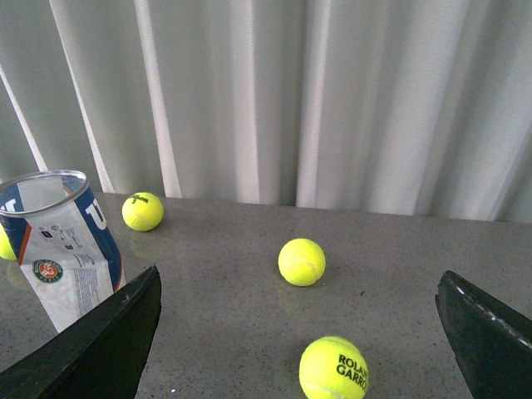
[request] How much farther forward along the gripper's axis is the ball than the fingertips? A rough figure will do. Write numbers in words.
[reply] eleven centimetres
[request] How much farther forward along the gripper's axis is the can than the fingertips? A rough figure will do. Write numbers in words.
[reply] fourteen centimetres
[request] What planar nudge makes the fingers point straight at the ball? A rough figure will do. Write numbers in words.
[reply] right by five centimetres / down by twenty-one centimetres
